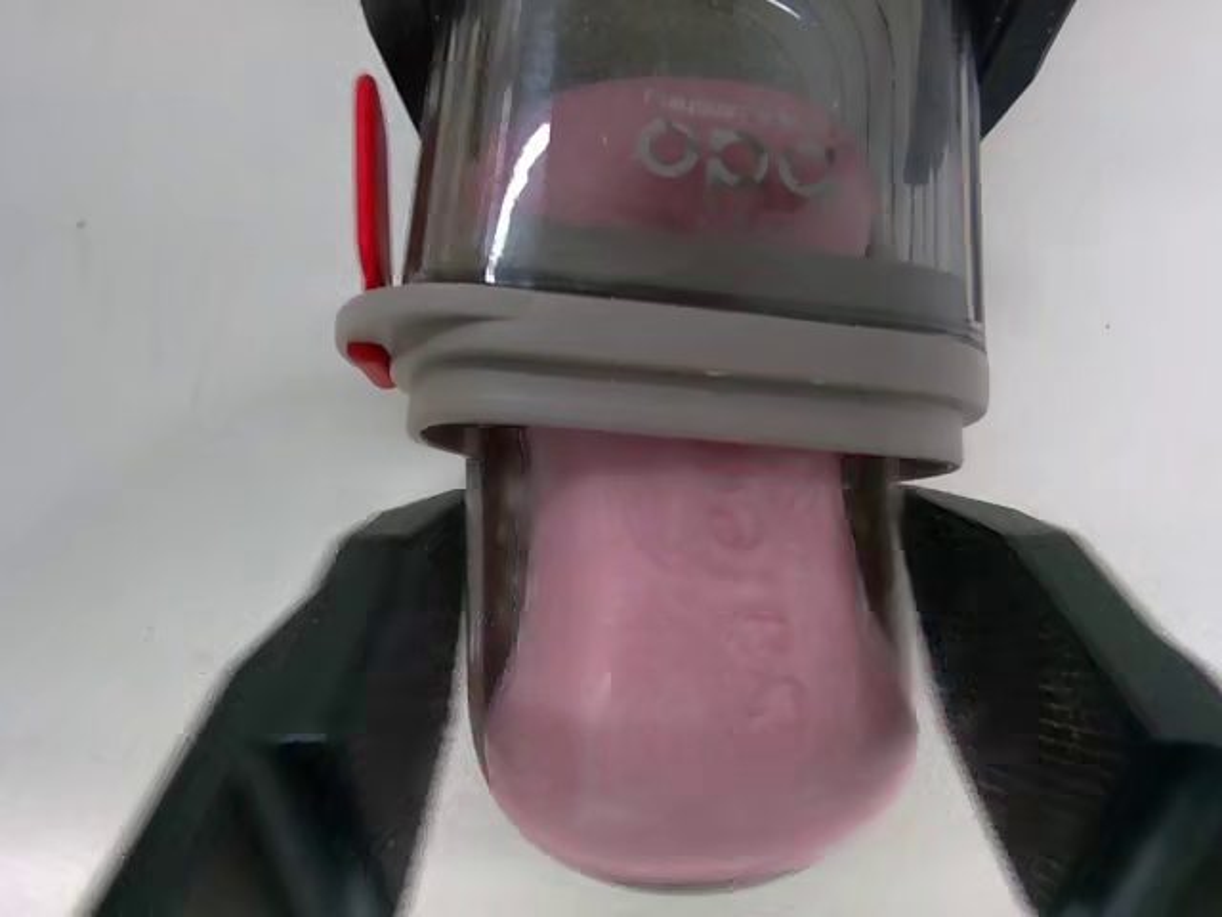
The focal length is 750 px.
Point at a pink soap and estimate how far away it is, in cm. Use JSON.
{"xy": [688, 667], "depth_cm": 7.7}
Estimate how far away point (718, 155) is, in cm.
7.4
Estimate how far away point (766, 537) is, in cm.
7.8
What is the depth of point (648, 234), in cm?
7.3
